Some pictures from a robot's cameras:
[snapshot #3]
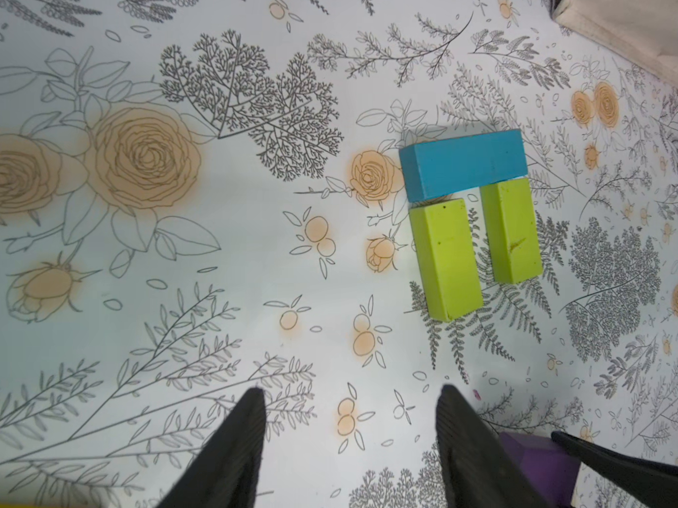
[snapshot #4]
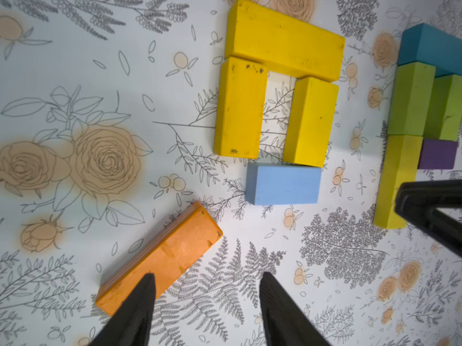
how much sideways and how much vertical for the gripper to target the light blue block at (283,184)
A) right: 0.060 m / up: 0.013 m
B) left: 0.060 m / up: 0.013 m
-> A)
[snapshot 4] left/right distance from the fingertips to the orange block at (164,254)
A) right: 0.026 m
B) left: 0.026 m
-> B)
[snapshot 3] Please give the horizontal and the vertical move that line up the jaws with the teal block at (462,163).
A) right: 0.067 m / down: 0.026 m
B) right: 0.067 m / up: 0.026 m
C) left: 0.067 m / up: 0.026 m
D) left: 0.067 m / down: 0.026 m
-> B)
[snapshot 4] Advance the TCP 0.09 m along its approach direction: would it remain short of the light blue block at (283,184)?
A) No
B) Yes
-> A)
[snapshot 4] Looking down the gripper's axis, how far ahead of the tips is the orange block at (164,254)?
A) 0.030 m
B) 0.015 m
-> A)
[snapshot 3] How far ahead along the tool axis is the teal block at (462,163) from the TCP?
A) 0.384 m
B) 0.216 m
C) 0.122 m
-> C)
